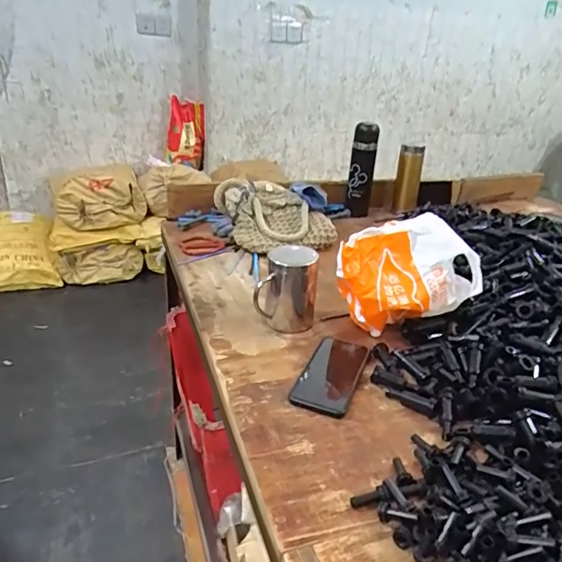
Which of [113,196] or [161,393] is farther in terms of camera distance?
[113,196]

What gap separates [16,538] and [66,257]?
126.8 cm

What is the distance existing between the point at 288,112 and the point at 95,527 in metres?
2.163

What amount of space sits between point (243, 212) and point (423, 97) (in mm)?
1999

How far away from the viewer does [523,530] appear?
43.6 cm

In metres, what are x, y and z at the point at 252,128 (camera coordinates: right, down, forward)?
(-0.149, -0.785, 2.545)

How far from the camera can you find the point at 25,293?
2.206 m

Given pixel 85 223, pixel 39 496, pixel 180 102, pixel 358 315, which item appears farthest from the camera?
pixel 180 102

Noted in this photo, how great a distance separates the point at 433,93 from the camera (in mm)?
2650

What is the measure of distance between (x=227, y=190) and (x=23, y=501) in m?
0.986

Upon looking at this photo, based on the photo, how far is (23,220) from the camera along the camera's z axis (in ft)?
7.769

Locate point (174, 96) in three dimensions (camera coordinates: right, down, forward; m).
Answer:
(-0.547, -0.947, 2.533)

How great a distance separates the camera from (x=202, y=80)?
2610 mm

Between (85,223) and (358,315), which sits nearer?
(358,315)

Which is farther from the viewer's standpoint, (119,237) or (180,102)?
(180,102)

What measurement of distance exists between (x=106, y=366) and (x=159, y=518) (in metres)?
0.659

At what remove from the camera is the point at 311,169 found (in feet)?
8.842

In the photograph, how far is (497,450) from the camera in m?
0.538

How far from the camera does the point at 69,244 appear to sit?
219.7 centimetres

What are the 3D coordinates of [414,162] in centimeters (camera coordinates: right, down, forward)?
(33.2, -29.3, 122.4)

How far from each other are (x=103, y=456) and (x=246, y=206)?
888 millimetres

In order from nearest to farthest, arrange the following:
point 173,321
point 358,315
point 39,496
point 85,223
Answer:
point 358,315
point 173,321
point 39,496
point 85,223

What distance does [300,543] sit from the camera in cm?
45.3
